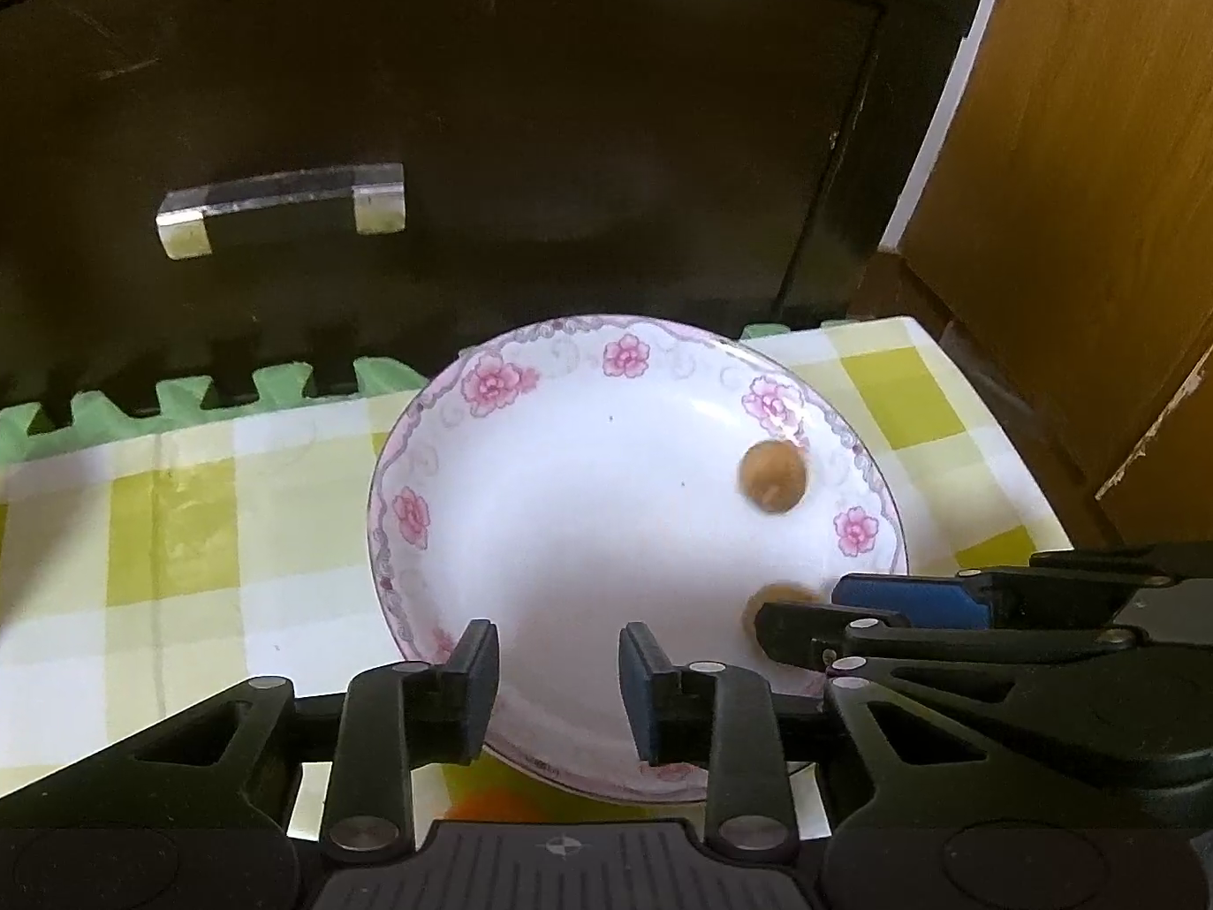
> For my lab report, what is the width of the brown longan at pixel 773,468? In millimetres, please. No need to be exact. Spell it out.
Twenty-six millimetres.
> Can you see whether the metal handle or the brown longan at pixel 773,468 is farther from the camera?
The brown longan.
